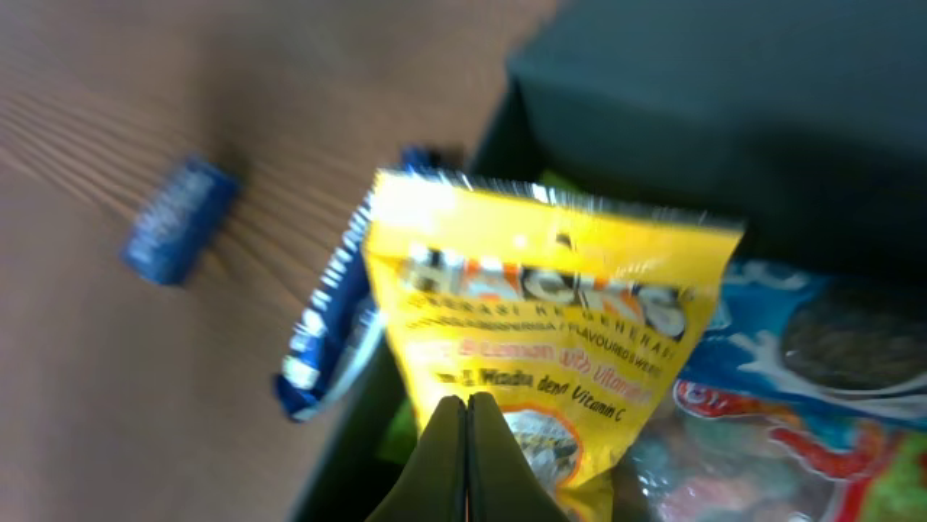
Query: If the Oreo packet seen at [816, 338] and the blue wrapper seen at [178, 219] were towed in a line straight toward the camera, would the Oreo packet seen at [816, 338] be in front?
Result: Yes
Query: Turned a quarter turn clockwise, would the Oreo packet seen at [816, 338] sit above the blue wrapper in the picture?
Result: No
Query: If the wrist rolled 180 degrees so the camera is upside down, would the blue wrapper show up to the right or left of the Oreo packet seen at [816, 338]?
Result: Right
Query: If a grayscale depth render shows close things white and distant things black, which would be whiter, the blue wrapper or the Oreo packet seen at [816, 338]?
Result: The Oreo packet
